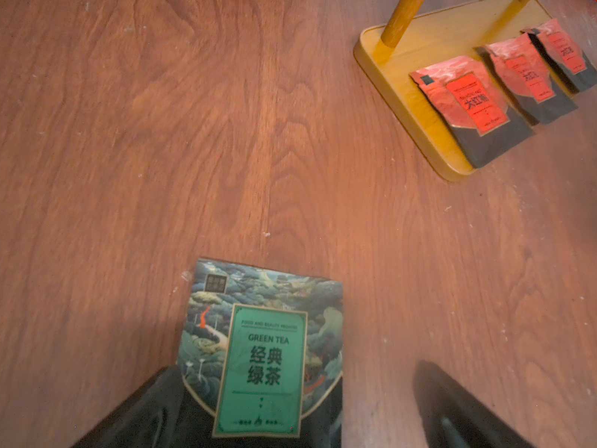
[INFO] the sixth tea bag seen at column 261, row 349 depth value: 120 millimeters.
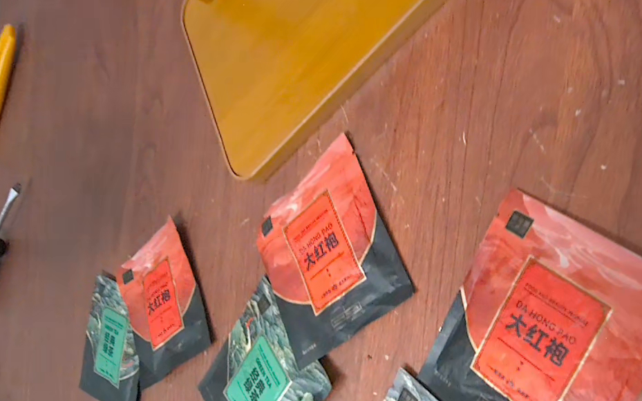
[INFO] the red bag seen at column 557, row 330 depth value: 159 millimeters.
